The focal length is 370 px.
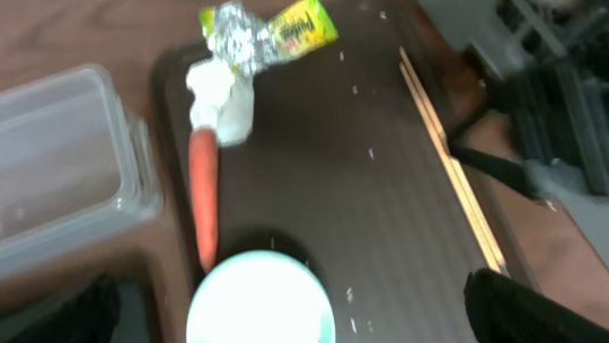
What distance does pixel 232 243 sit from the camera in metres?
0.358

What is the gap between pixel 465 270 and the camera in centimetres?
34.6

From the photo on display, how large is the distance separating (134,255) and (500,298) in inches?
13.87

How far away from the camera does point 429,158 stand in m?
0.375

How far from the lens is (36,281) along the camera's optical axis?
354mm

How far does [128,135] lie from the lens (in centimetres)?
31.3

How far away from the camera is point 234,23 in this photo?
0.363 m

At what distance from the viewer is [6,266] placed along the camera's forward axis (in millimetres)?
339

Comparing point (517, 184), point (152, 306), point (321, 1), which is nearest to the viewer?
point (517, 184)

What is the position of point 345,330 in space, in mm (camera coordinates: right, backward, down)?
(37, -336, 143)

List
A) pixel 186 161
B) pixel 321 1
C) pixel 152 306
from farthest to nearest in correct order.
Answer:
pixel 321 1
pixel 186 161
pixel 152 306

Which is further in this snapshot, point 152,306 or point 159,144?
point 159,144

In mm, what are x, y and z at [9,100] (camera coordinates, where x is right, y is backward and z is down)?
(-252, -300, -60)

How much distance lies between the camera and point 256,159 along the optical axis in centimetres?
37.9

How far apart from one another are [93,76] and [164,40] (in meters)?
0.144

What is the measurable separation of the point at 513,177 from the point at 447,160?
0.601 feet

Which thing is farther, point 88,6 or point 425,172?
point 88,6

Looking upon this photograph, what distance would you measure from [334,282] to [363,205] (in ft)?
0.257

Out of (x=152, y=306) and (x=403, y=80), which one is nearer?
(x=152, y=306)

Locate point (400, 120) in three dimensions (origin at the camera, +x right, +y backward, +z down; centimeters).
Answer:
(10.1, -38.7, -5.4)

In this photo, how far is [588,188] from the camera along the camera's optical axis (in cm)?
16.2

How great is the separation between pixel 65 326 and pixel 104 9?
0.476m

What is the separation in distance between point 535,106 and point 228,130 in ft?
0.924
